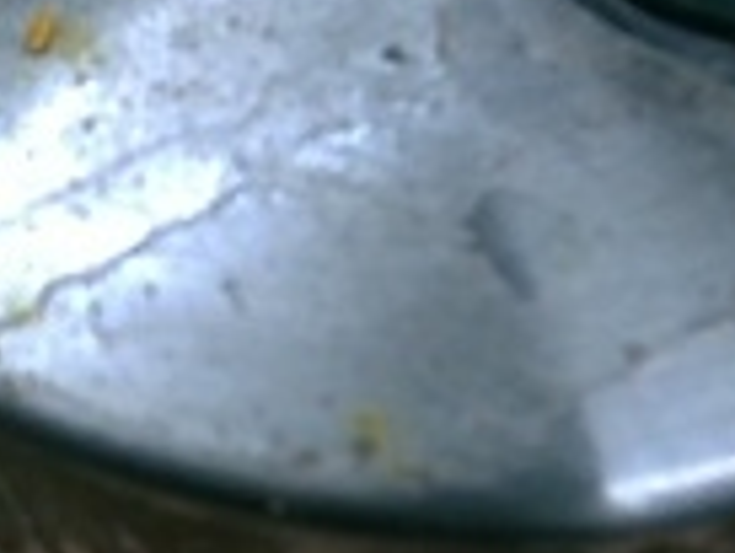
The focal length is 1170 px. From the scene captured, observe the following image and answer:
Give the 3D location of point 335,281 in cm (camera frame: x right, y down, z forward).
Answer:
(-0.2, 0.0, 5.0)

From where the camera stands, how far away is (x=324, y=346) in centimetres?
4.9

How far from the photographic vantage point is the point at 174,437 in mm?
46

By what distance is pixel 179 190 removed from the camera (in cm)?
5.1

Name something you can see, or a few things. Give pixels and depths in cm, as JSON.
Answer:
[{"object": "worn metal lid", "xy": [303, 61], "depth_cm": 5.6}, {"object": "jar", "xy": [383, 190], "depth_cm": 5.3}]

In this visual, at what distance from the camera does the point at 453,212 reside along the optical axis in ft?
0.175

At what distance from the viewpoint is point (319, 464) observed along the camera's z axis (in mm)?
47

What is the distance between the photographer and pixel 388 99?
0.056m

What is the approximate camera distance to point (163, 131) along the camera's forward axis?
0.052m

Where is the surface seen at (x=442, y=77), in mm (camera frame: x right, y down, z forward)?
(3, -9, 57)

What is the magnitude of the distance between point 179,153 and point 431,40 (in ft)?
0.046

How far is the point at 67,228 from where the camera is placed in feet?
0.162
